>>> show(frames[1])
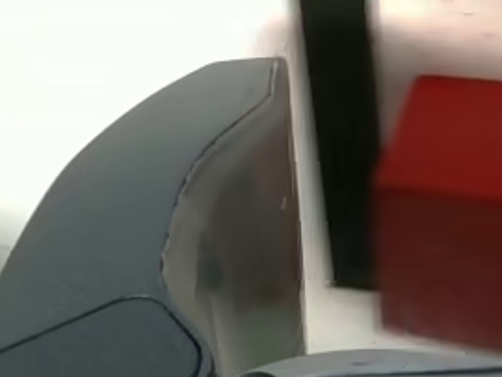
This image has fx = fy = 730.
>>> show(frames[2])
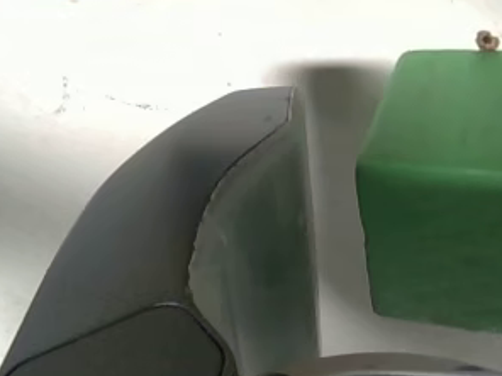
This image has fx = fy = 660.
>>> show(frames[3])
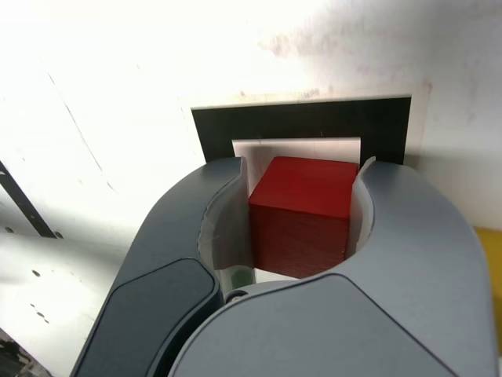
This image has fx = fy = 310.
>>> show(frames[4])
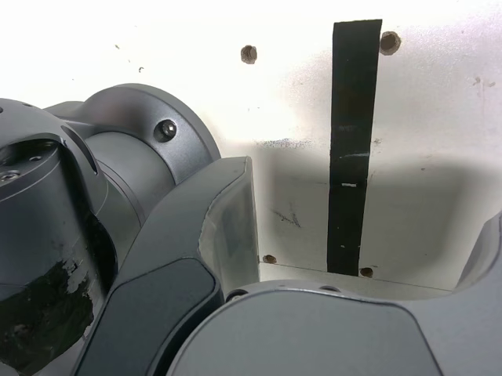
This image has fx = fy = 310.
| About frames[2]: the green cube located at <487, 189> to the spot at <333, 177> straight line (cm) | 7 |
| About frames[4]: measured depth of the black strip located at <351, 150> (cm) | 16 |
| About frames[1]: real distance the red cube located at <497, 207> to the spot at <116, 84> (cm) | 11 |
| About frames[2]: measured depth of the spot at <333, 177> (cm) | 17 |
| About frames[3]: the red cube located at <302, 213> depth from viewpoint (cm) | 11 |
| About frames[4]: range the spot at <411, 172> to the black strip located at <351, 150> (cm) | 3 |
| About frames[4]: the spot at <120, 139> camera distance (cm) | 16 |
